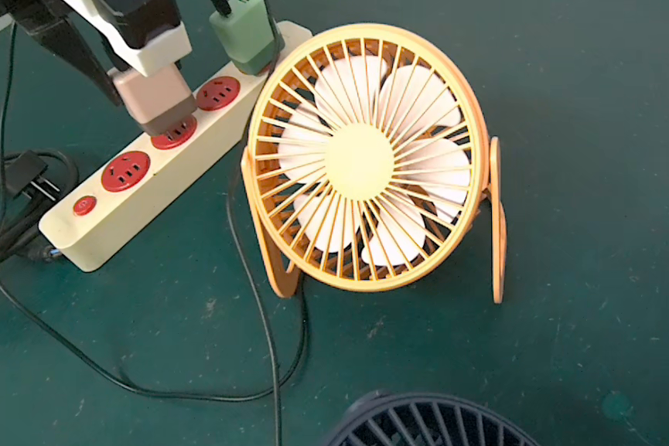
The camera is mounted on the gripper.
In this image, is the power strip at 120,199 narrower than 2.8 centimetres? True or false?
False.
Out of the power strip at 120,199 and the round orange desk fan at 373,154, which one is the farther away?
The power strip, by depth.
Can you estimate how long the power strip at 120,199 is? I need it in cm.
It measures roughly 19.4 centimetres.
